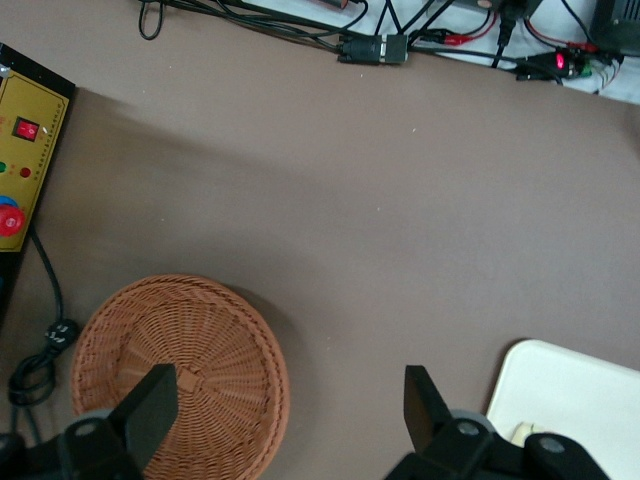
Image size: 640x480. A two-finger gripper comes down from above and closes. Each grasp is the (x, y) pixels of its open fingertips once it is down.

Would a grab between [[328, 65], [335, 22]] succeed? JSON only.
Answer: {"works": false, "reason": "misses"}

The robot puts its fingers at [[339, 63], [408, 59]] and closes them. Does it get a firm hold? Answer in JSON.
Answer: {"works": true}

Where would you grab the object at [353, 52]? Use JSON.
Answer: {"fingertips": [[368, 71], [377, 28]]}

